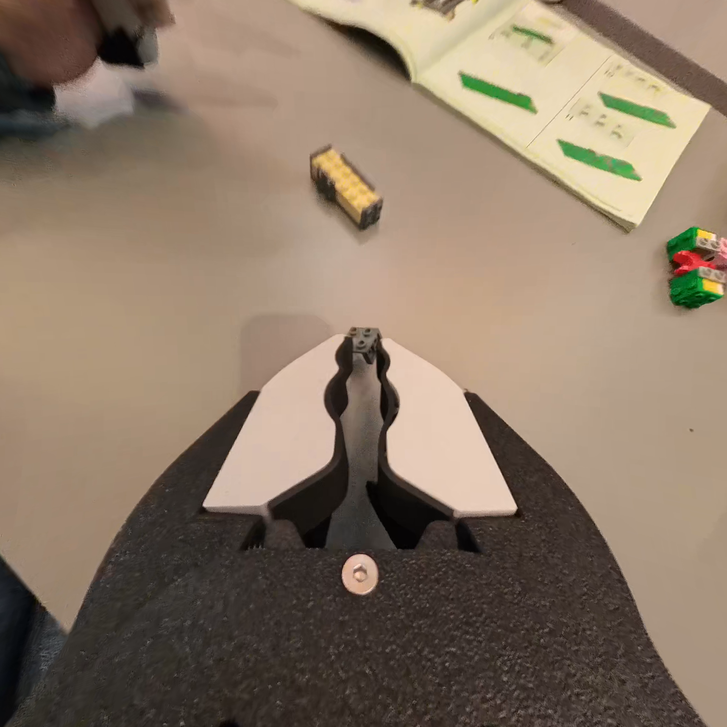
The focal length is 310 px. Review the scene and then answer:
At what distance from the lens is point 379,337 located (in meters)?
0.15

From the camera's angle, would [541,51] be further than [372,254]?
Yes

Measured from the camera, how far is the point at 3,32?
0.14m

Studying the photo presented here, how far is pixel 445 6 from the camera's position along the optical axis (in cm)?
24.4

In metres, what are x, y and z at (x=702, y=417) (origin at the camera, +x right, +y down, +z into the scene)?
(0.200, 0.032, 0.180)

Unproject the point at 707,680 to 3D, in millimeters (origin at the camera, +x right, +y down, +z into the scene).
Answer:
(157, 145, 139)

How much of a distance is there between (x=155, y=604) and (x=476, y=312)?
0.18m

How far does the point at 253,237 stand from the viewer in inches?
7.17

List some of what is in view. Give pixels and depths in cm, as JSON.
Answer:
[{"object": "small dark grey plate", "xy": [364, 341], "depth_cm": 14.9}, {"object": "grey table", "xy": [157, 314], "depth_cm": 16.2}, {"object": "yellow-and-black brick assembly", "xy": [346, 184], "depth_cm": 18.2}]

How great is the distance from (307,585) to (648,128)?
389 mm

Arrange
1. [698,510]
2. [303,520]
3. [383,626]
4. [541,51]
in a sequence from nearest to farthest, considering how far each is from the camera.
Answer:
[383,626] → [303,520] → [698,510] → [541,51]

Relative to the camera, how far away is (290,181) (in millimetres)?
197

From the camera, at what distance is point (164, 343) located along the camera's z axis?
0.16m

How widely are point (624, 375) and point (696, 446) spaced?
0.05m

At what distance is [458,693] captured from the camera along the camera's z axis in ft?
0.13

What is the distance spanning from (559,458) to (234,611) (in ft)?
0.57

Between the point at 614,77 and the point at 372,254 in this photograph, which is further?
the point at 614,77

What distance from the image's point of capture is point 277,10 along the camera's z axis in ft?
0.80
